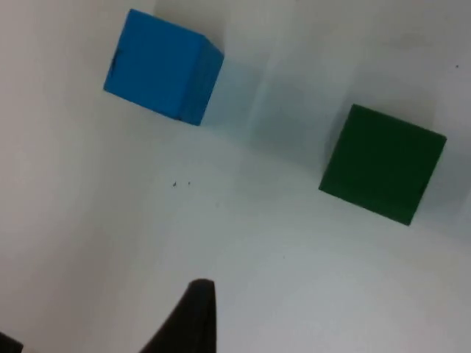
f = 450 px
The green cube @ 383,163 is approximately 2.0 inches in width.
The width across the blue cube @ 163,66 works out to 2.6 inches.
